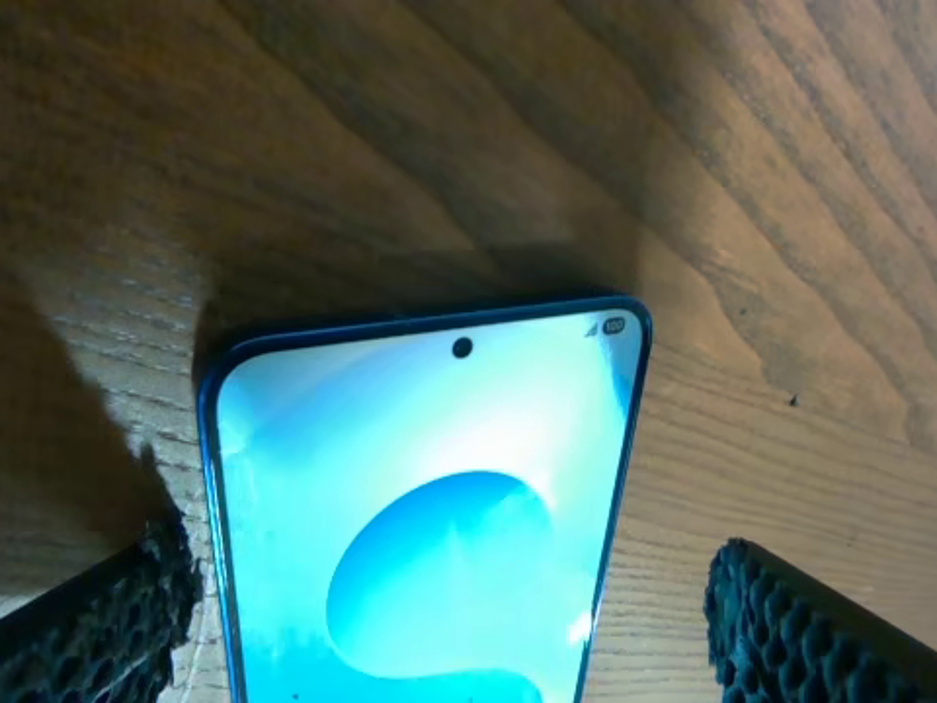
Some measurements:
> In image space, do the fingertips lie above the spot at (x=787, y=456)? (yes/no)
No.
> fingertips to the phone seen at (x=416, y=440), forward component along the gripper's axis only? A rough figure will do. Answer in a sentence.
Counting only the direction the gripper points, the phone seen at (x=416, y=440) is ahead of the jaw tips by 1 cm.
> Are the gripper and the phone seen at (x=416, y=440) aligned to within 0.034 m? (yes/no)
Yes.
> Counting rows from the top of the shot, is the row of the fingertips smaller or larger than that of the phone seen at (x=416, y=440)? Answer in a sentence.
The row number is larger for the fingertips.
